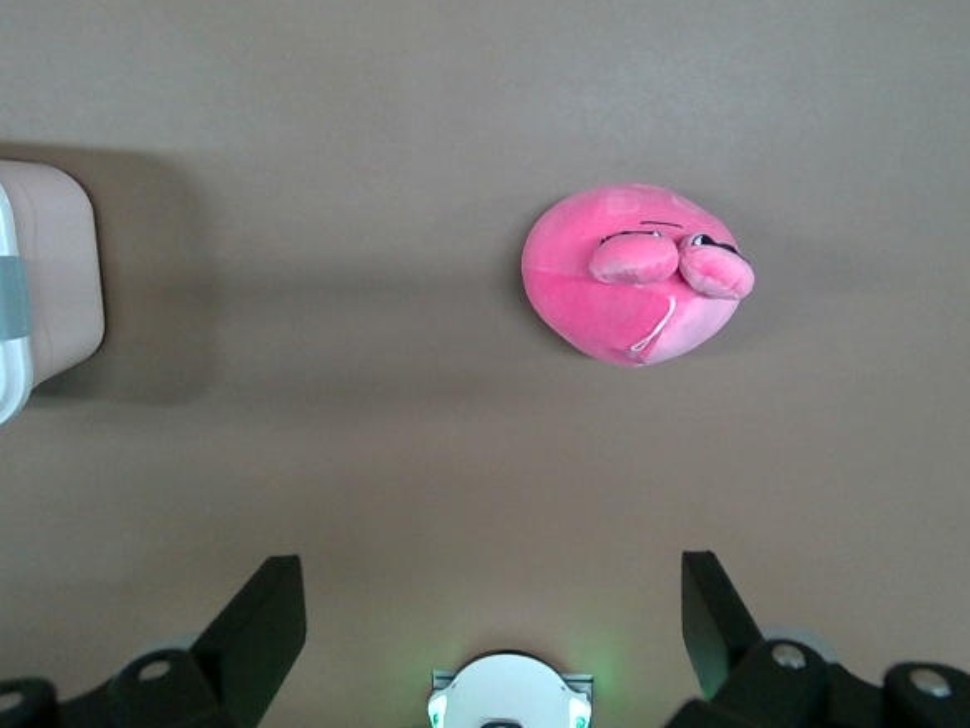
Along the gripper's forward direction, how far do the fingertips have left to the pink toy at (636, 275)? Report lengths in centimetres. roughly 27 cm
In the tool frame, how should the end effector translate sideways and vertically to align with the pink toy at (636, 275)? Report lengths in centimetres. right: 8 cm and up: 7 cm
